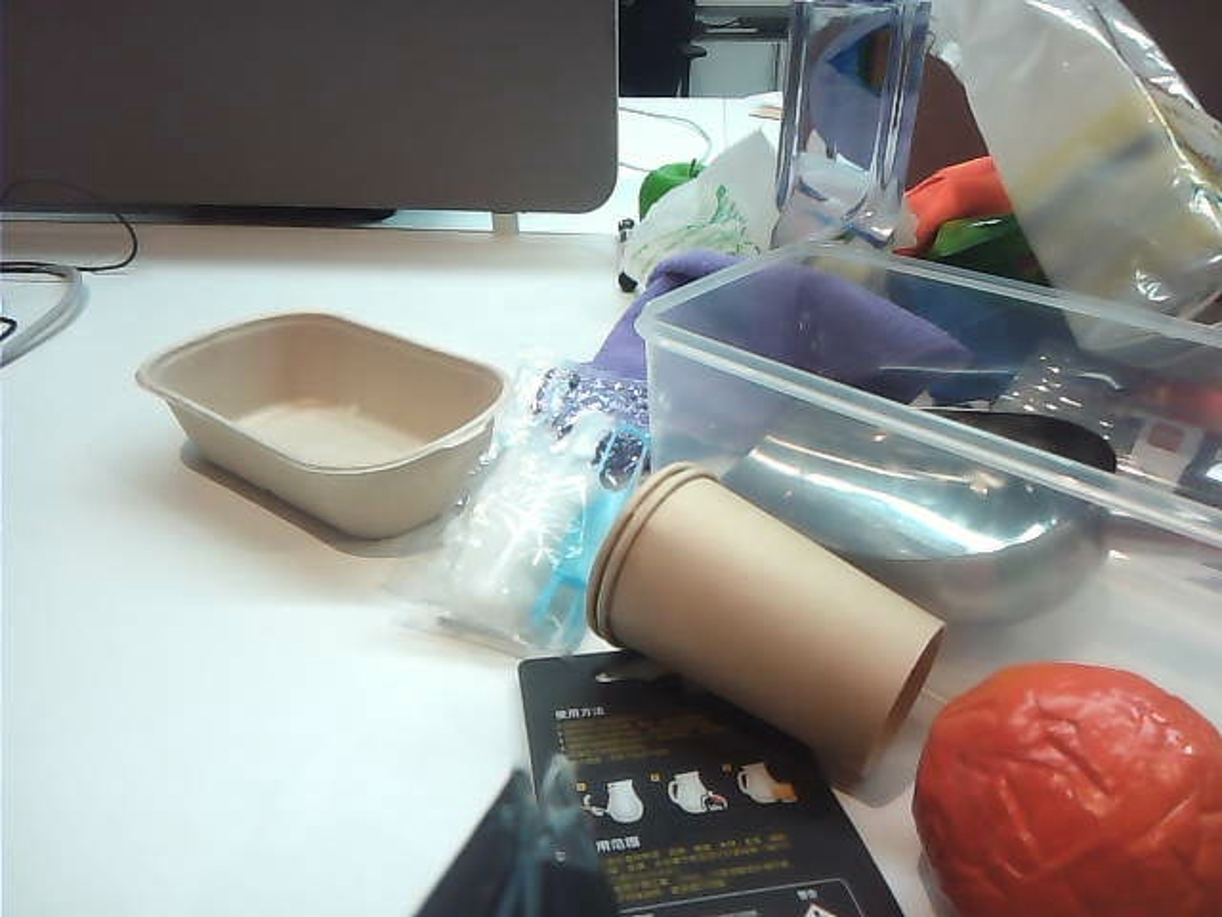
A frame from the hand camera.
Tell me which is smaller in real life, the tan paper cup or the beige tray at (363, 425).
tan paper cup

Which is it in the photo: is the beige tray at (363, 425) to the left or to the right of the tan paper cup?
left

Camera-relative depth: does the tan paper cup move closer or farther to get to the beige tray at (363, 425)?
farther

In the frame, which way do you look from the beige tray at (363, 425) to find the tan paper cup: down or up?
down

